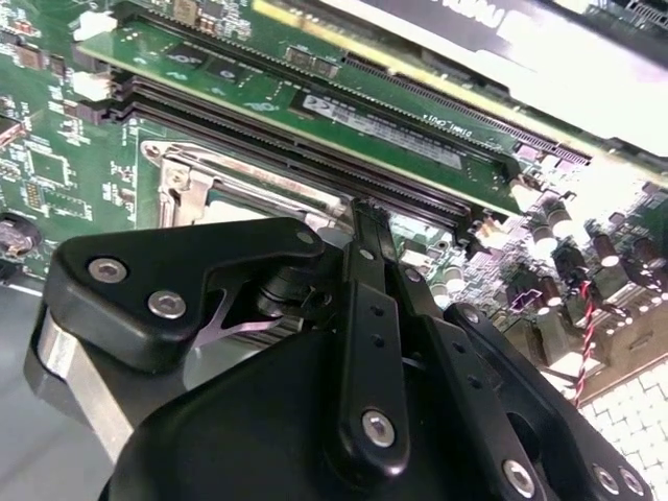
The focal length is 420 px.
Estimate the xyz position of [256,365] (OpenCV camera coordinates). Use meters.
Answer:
(-0.014, 0.021, 0.075)

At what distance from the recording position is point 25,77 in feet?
0.49

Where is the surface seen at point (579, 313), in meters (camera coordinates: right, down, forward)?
(0.108, 0.029, 0.179)

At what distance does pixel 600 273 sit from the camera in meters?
0.17

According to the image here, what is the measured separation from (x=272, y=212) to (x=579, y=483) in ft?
0.43

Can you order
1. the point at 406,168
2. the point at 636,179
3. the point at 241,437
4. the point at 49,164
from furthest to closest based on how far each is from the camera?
the point at 49,164
the point at 636,179
the point at 406,168
the point at 241,437

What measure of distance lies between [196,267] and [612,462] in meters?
0.10

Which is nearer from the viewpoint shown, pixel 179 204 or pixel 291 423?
pixel 291 423

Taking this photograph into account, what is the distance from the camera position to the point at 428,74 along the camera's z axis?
0.207 feet

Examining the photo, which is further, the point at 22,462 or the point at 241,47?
the point at 22,462

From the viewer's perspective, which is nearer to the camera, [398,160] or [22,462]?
[398,160]

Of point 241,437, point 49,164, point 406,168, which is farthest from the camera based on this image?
point 49,164

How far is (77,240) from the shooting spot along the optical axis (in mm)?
76

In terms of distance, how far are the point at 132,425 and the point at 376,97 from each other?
11.8 centimetres

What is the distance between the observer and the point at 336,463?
2.43 inches

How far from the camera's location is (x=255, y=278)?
0.349 feet

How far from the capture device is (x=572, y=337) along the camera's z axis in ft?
0.59

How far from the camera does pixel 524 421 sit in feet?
0.32

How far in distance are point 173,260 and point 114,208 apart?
0.415ft

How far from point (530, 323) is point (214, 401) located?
181mm

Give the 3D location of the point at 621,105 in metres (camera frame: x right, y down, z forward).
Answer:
(0.045, -0.022, 0.064)

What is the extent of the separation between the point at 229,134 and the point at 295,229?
5.7 centimetres

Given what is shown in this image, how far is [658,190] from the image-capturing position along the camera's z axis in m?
0.15
